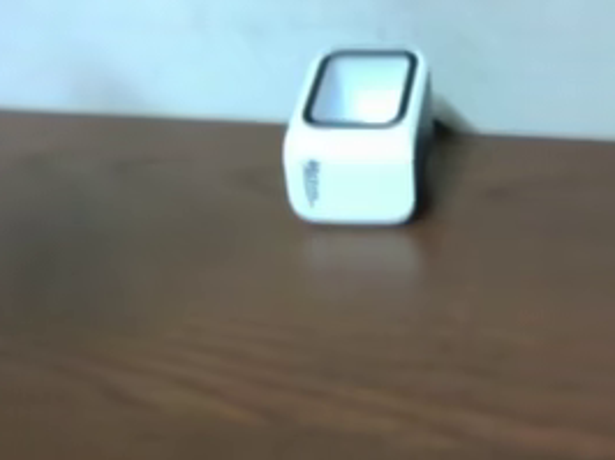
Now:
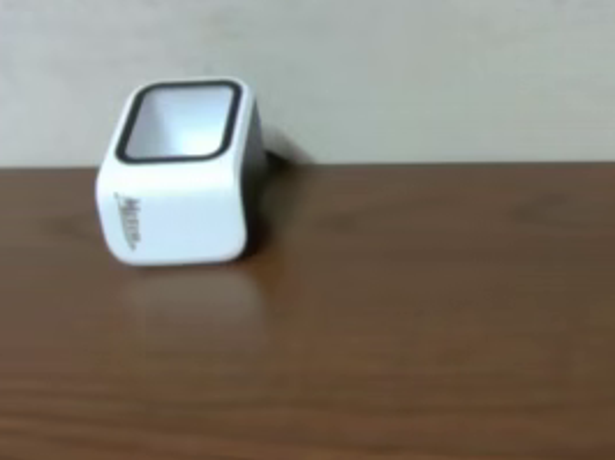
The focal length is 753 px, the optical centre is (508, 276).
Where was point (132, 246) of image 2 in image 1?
[311, 204]
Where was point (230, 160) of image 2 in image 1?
[405, 130]
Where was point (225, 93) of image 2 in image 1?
[402, 63]
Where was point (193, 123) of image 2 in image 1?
[371, 91]
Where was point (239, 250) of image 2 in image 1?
[407, 216]
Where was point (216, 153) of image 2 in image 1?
[392, 122]
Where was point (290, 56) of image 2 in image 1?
[462, 27]
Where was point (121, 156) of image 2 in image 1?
[307, 118]
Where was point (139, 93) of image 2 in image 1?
[323, 59]
